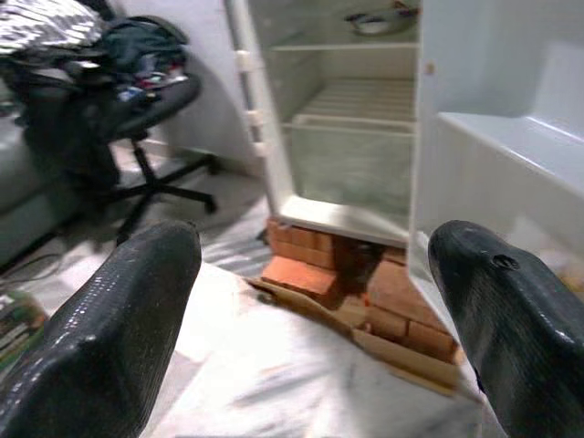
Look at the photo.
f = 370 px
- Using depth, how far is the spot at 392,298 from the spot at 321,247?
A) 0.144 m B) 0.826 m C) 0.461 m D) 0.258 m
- D
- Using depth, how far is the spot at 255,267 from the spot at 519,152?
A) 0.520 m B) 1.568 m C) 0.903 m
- C
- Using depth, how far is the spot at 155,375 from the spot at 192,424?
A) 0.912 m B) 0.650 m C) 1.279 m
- A
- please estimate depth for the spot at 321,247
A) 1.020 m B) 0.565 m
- A
